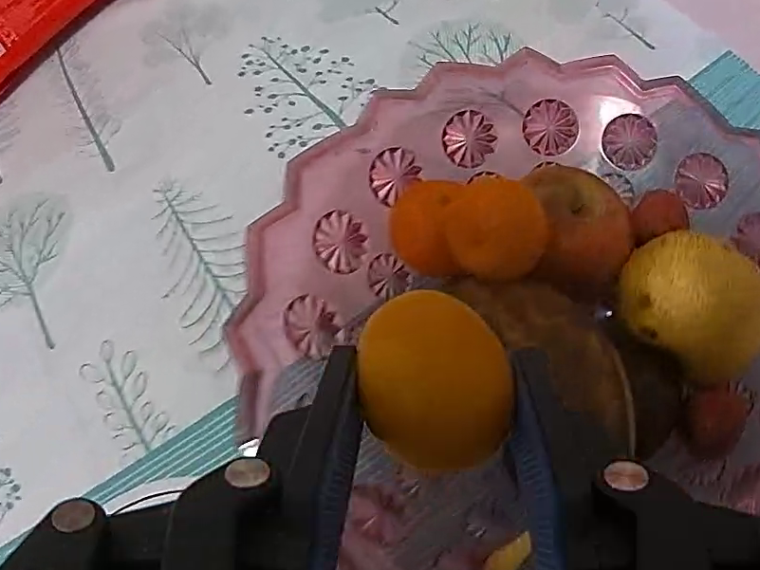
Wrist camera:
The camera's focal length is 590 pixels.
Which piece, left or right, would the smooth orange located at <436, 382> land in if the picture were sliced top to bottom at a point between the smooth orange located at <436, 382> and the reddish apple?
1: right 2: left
2: left
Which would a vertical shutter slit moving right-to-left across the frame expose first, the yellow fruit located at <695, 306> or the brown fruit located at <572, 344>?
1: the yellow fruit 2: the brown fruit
1: the yellow fruit
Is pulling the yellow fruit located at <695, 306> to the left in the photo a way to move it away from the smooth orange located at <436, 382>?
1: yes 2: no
2: no
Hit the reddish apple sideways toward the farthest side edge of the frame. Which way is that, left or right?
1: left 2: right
1: left
